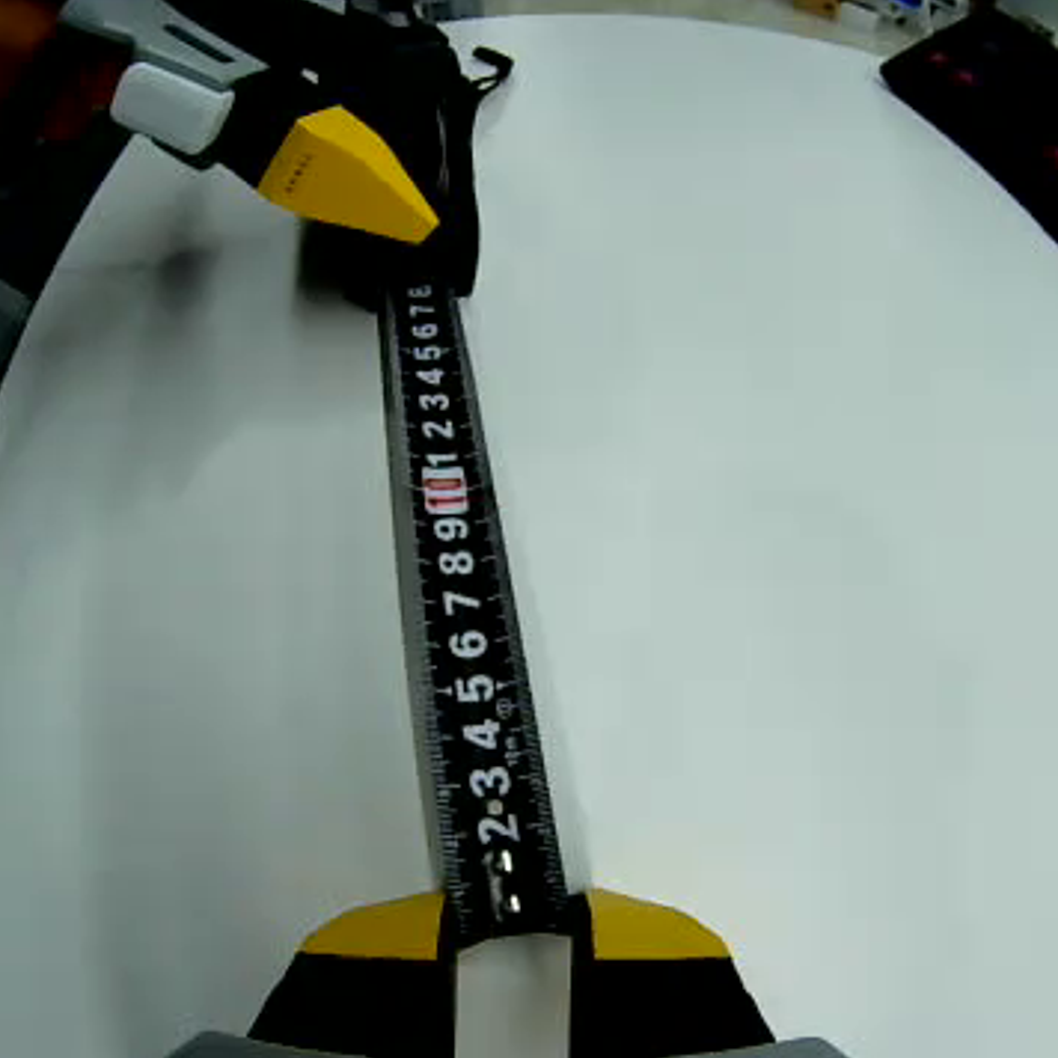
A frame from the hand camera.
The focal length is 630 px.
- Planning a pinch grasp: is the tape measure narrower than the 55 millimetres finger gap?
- Yes
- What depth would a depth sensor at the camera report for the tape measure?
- 119 millimetres
